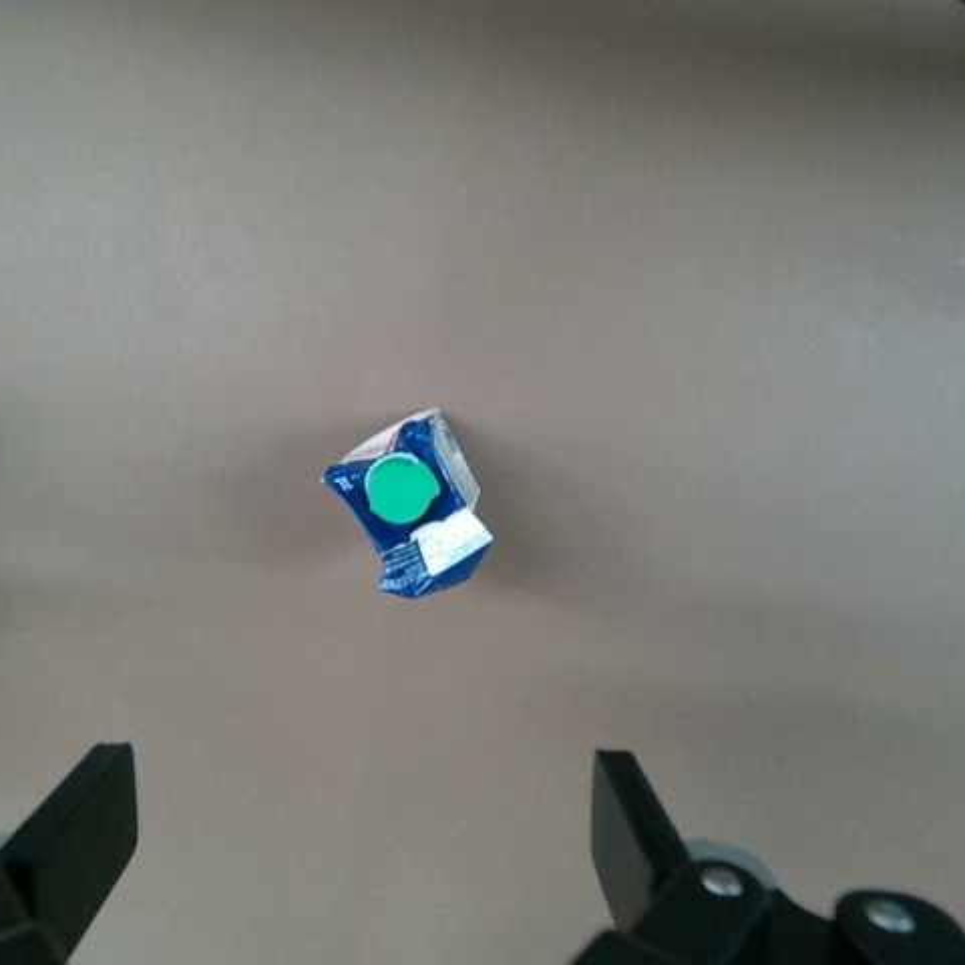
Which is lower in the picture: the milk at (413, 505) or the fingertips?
the fingertips

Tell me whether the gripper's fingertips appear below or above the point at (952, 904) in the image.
above

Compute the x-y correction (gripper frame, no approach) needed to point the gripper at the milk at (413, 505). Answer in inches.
0.3 inches to the right, then 0.9 inches up

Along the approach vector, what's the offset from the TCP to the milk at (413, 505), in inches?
8.8 inches

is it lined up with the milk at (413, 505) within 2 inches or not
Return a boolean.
true

